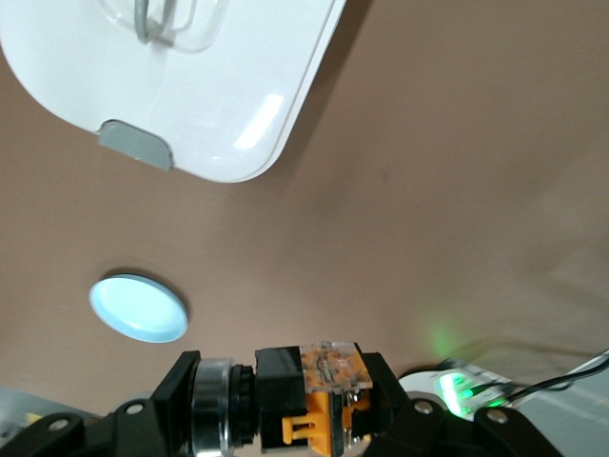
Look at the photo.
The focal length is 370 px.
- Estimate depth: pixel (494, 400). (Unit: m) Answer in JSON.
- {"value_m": 0.719}
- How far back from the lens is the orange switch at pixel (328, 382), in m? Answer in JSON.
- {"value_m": 0.130}
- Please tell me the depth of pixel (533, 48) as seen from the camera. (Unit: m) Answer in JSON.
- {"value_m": 0.376}
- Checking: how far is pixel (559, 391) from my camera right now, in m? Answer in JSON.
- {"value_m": 0.703}
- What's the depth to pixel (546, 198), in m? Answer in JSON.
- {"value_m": 0.473}
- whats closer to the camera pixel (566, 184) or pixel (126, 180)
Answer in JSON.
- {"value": "pixel (566, 184)"}
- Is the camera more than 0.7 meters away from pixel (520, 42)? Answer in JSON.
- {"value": false}
